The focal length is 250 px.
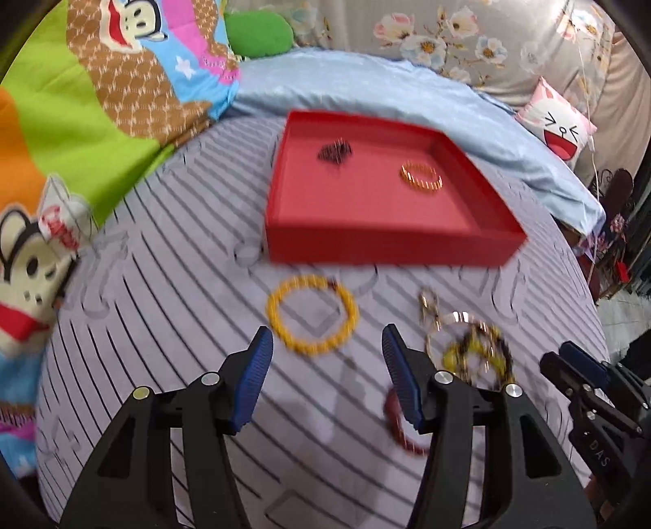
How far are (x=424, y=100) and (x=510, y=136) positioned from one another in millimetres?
293

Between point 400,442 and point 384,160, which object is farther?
point 384,160

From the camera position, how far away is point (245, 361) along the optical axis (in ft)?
0.282

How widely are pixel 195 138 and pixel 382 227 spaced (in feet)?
1.155

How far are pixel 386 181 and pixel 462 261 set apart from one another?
14.0cm

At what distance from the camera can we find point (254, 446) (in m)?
0.120

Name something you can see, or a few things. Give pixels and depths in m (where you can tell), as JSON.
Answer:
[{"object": "red tray", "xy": [391, 244], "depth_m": 0.182}, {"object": "gold bangle", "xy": [421, 178]}, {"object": "yellow bead bracelet", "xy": [312, 320]}]

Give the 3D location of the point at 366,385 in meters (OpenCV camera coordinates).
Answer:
(0.027, 0.081, 0.153)

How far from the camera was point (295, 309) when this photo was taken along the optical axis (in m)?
0.181

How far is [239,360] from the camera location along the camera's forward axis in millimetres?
87

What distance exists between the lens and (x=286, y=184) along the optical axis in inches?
10.42

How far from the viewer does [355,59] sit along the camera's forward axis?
792 mm

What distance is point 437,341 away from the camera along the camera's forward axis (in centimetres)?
17.5

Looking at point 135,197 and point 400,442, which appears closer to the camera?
point 400,442

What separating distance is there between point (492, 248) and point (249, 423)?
0.239 m

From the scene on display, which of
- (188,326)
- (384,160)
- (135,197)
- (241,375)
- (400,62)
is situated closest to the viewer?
(241,375)

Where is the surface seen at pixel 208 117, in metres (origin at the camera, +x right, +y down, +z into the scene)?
(-0.221, -0.277, 0.374)

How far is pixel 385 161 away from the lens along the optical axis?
32.3 cm
